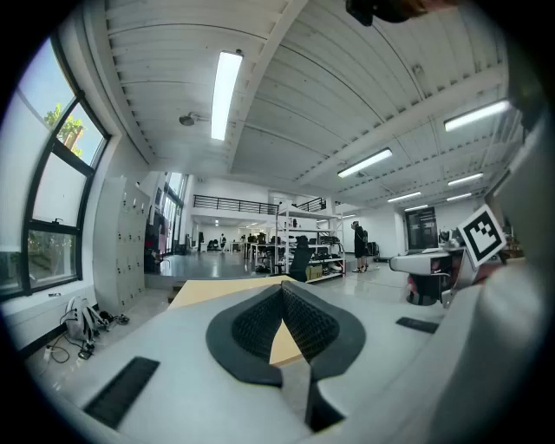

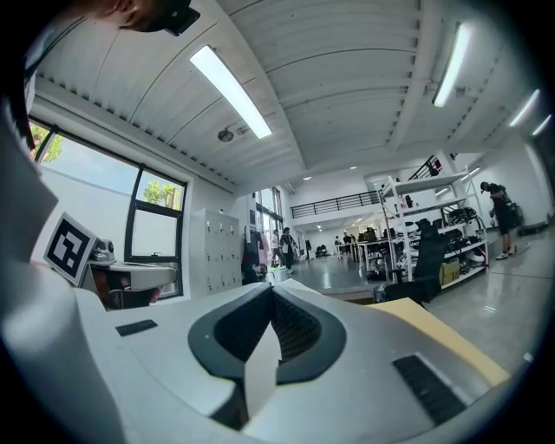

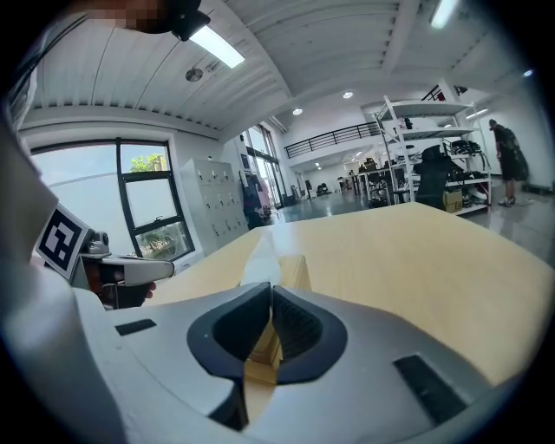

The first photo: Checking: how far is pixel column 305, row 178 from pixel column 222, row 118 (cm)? 235 cm
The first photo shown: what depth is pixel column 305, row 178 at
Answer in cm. 314 cm
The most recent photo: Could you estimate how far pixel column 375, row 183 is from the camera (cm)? 321 cm
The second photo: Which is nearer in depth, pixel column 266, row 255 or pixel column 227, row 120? pixel column 227, row 120
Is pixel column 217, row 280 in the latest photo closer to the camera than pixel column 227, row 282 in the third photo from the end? yep
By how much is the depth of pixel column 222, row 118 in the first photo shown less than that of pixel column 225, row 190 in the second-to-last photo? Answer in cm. 167 cm
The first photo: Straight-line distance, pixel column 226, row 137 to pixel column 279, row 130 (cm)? 89 cm
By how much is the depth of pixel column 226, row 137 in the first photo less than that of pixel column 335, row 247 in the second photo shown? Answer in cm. 232 cm
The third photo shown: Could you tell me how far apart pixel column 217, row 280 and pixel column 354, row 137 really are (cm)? 492 cm
